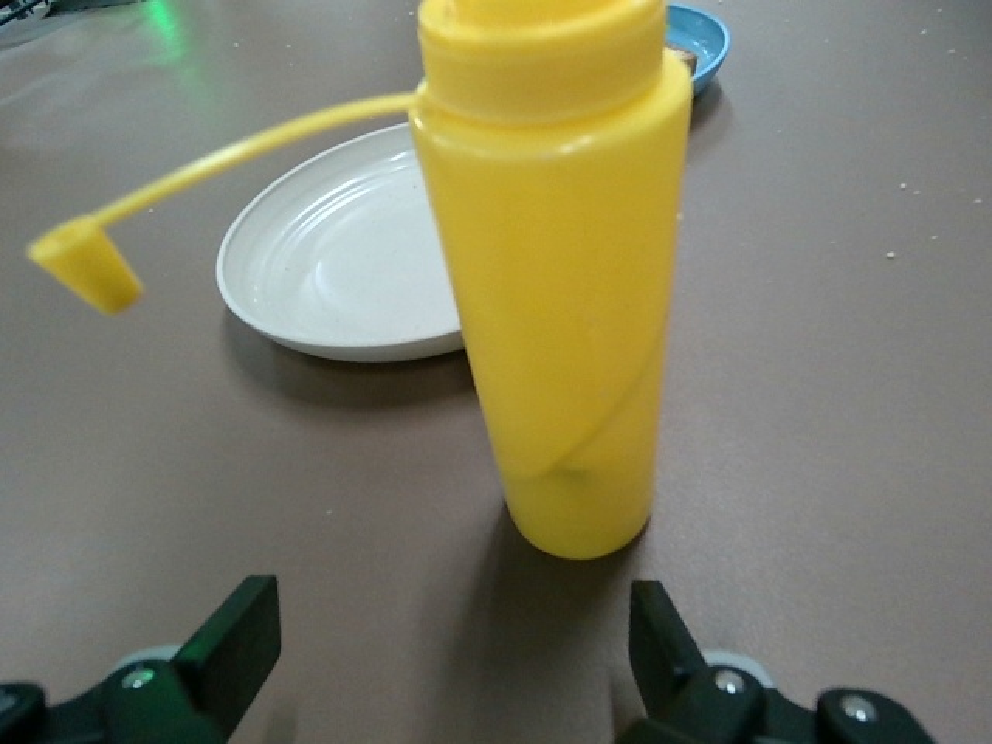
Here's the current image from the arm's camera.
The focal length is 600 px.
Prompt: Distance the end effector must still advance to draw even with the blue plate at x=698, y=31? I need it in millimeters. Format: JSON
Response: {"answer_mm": 295}

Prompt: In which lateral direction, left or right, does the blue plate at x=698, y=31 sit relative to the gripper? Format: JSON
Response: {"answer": "right"}

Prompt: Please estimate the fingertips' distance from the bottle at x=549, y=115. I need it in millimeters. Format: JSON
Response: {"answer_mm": 126}

